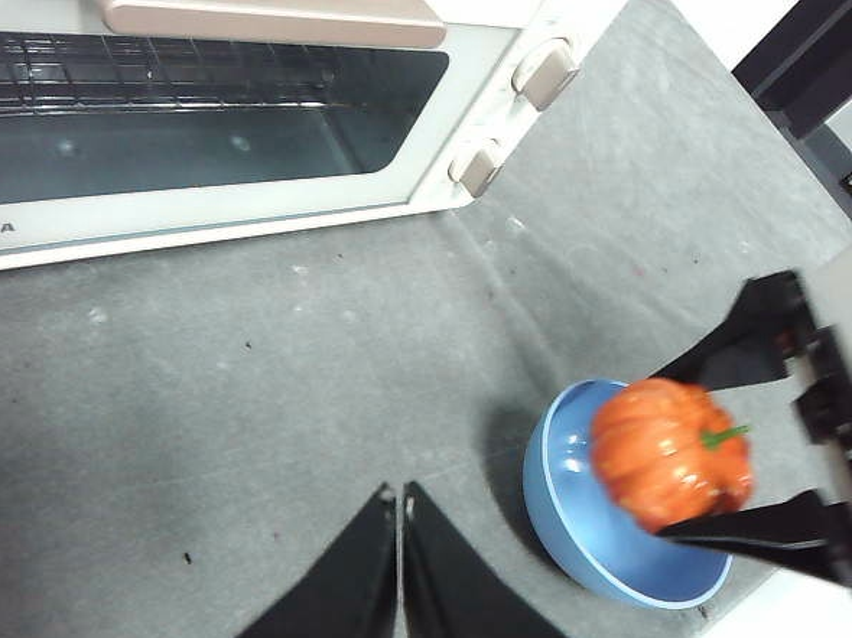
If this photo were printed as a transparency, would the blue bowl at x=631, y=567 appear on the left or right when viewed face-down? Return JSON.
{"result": "left"}
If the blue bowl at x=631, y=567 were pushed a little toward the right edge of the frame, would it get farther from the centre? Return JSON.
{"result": "yes"}
